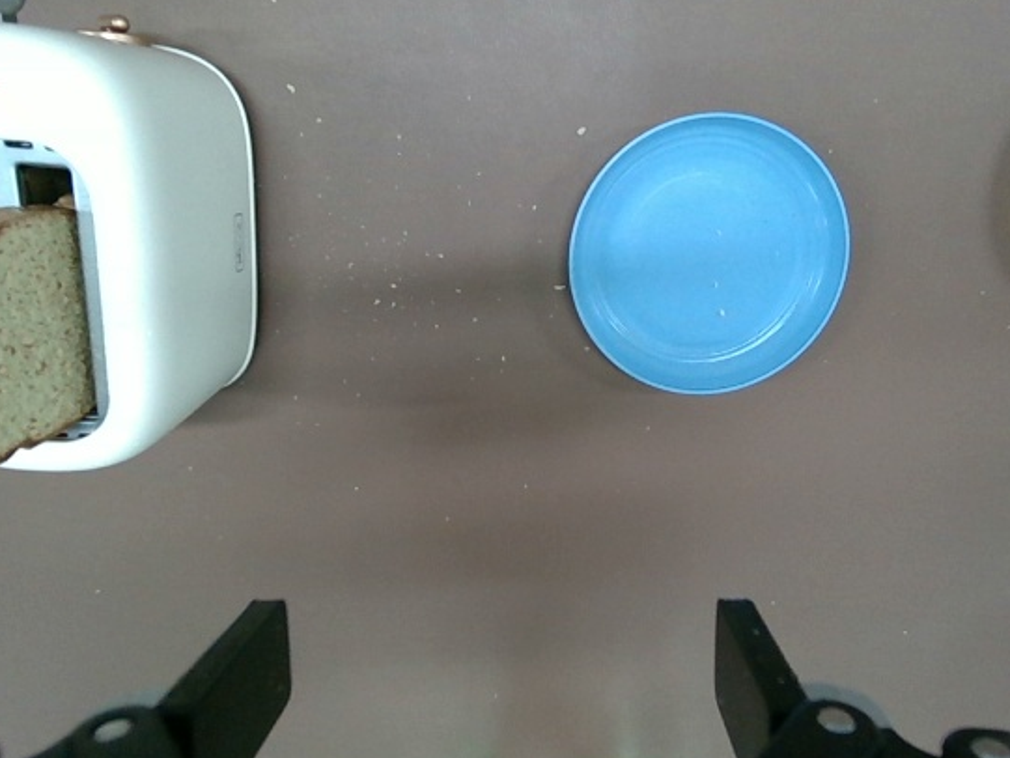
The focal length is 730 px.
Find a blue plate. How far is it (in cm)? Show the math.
Position in the image: (708, 252)
Edge pixels: (568, 253), (850, 253)
Size in the image = 850 - 568 = 282 px
Real size ≈ 20.0 cm
Distance from the camera = focal length × real size / size in the image = 730 × 20.0 / 282 = 51.8 cm
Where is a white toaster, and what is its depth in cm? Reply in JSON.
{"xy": [163, 221], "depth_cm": 36.5}
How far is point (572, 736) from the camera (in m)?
0.648
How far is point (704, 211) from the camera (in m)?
0.512
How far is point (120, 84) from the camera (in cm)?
34.1
